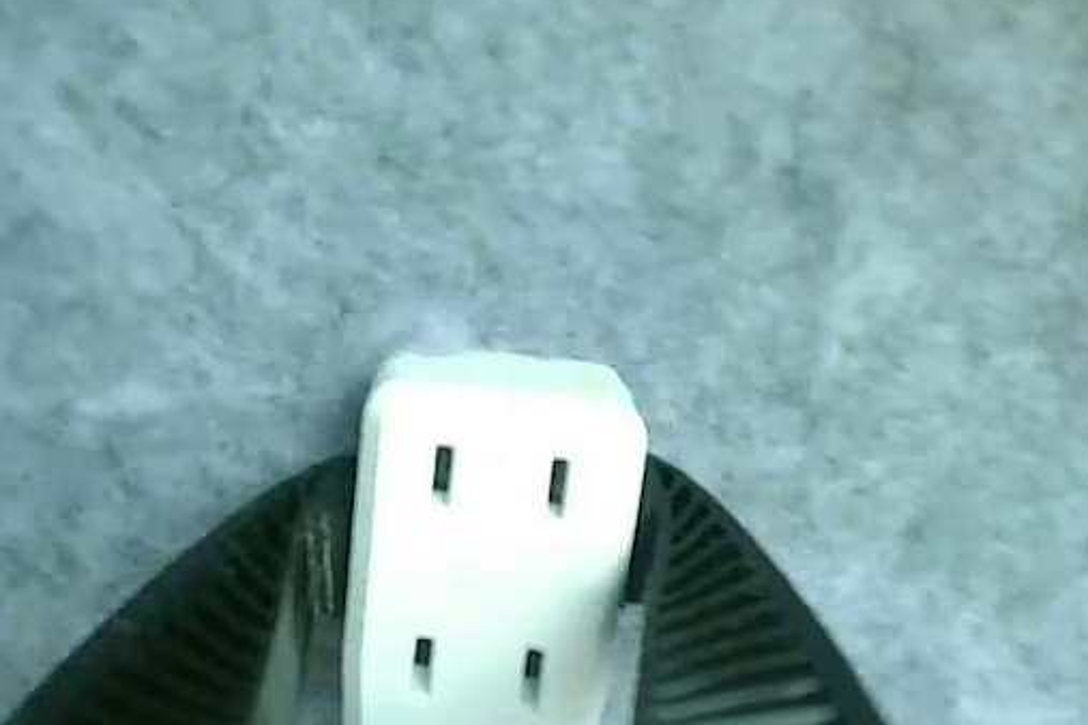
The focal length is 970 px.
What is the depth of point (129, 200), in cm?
12.9
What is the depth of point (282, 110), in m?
0.13
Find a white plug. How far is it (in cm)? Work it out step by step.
Position in the image: (501, 457)
Edges: (351, 570), (619, 592)
Size in pixels = √((619 − 351)² + (592 − 570)²) = 269 px
Physical size ≈ 3.2 cm
Depth = focal length × physical size ÷ size in pixels = 970 × 3.2 ÷ 269 = 11.5 cm
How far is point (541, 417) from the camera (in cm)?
11.0
